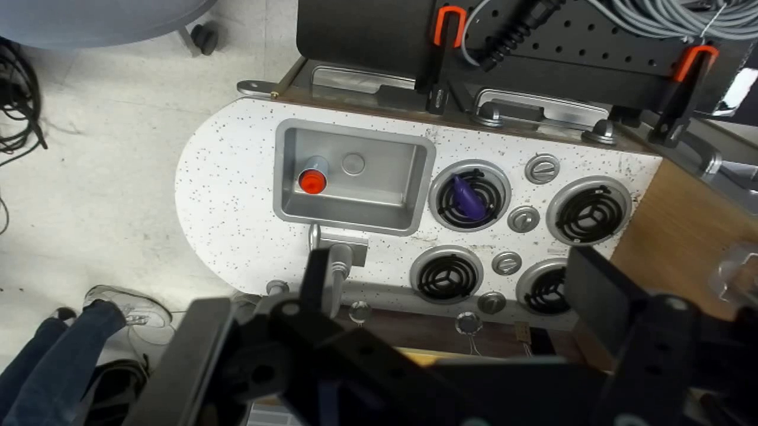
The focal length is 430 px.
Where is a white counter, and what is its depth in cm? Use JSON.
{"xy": [225, 189], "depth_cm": 73.3}
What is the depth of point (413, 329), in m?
0.831
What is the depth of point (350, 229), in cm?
76.2
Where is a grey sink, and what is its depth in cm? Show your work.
Position in the image: (356, 225)
Edge pixels: (274, 168), (427, 187)
Apparent size = √((427 − 274)² + (187 − 168)²) = 154 px
Real size ≈ 25.3 cm
Depth = focal length × real size / apparent size = 430 × 25.3 / 154 = 70.6 cm
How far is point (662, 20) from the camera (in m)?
0.444
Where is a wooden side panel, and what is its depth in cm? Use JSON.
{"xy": [681, 218], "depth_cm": 63.3}
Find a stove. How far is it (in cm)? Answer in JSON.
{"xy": [492, 242], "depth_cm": 77.5}
